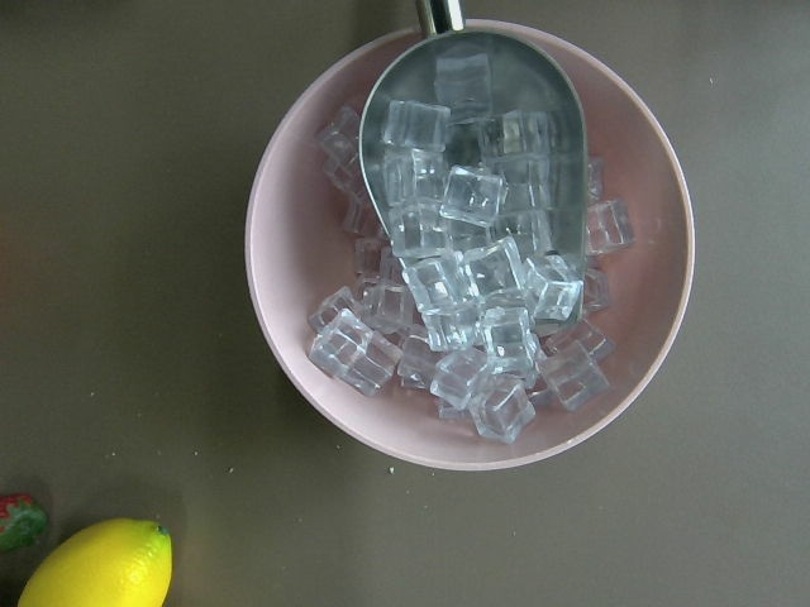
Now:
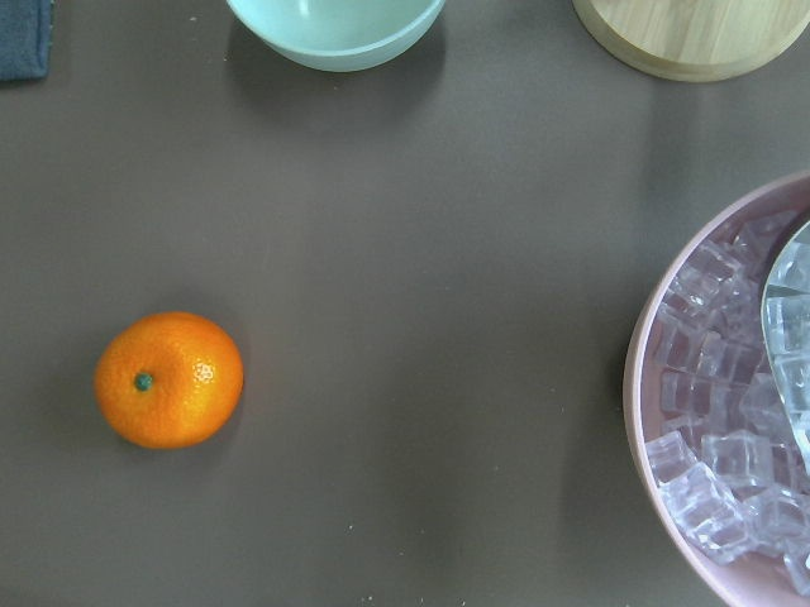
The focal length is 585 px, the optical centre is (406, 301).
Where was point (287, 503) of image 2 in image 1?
[33, 377]
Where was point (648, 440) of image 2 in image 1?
[332, 298]
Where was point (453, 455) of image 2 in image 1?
[182, 326]
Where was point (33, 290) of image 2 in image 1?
out of view
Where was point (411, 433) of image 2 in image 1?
[143, 307]
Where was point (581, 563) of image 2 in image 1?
[298, 412]
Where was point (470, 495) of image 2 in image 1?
[198, 359]
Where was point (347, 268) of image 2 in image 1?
[73, 155]
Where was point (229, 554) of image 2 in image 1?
out of view
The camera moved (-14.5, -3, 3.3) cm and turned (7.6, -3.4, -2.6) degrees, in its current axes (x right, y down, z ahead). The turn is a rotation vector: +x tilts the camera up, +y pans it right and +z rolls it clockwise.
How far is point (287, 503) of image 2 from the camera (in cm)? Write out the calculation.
In image 1: (33, 377)
Lens distortion: small
Corrected for the turn = (33, 377) rotated by (-7.6, 3.4, 2.6) degrees = (67, 437)
Shift in x = 67 - 287 = -220 px
Pixels from centre = 67 - 406 = -339 px
Depth = (focal length × move right - pixels from centre × move ahead) / shift = (585 × (-14.5) - (-339) × 3.3) / (-220) = (-8482.5 - (-1118.7)) / (-220) = -7363.8 / (-220) = 33.5 cm
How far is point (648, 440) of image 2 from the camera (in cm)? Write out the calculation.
In image 1: (332, 298)
Lens distortion: small
Corrected for the turn = (332, 298) rotated by (-7.6, 3.4, 2.6) degrees = (365, 373)
Shift in x = 365 - 648 = -283 px
Pixels from centre = 365 - 406 = -41 px
Depth = (focal length × move right - pixels from centre × move ahead) / shift = (585 × (-14.5) - (-41) × 3.3) / (-283) = (-8482.5 - (-135.3)) / (-283) = -8347.2 / (-283) = 29.5 cm
